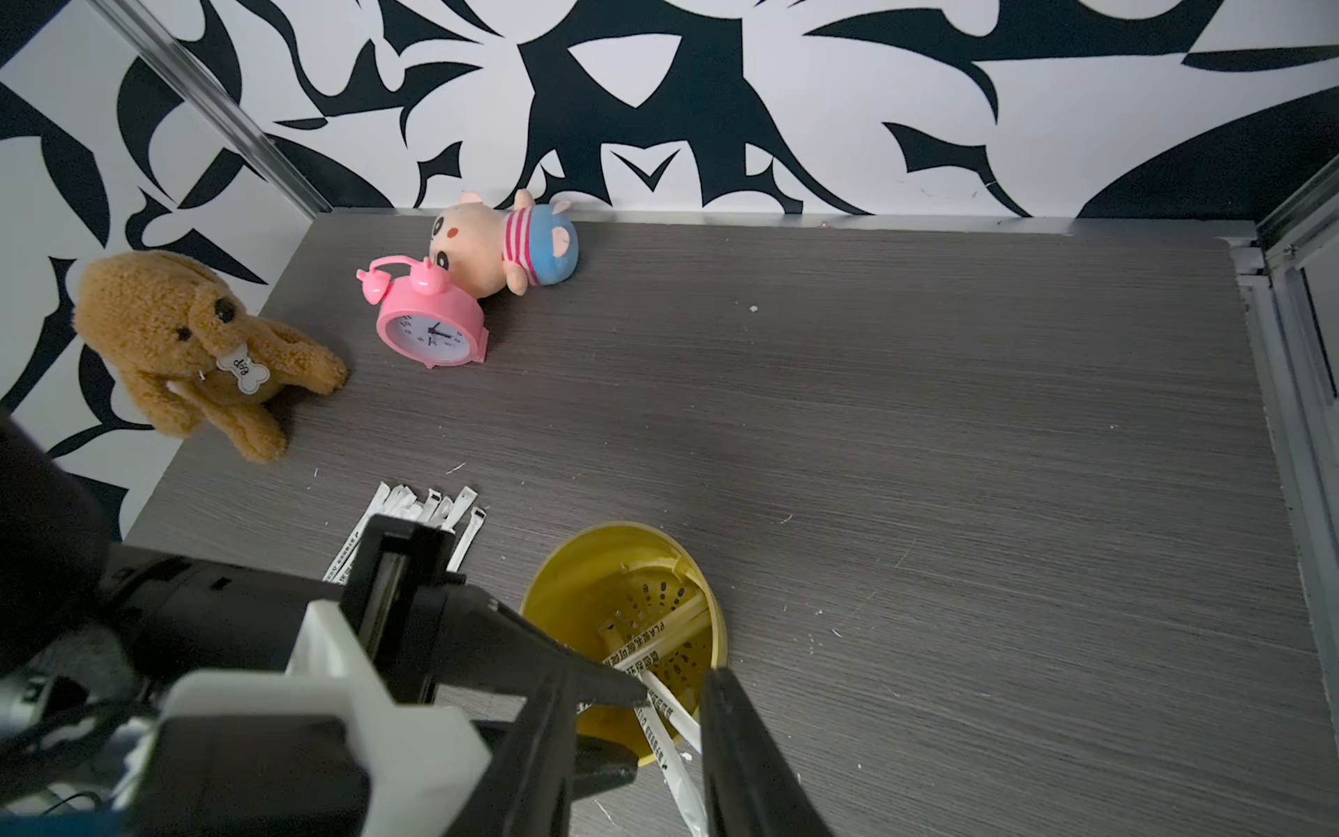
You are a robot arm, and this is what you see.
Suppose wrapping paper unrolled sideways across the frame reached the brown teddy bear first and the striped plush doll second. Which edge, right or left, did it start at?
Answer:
left
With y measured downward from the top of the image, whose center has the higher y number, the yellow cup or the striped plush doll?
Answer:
the yellow cup
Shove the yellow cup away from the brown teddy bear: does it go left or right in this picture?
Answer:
right
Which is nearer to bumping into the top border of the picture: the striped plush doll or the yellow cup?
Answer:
the striped plush doll
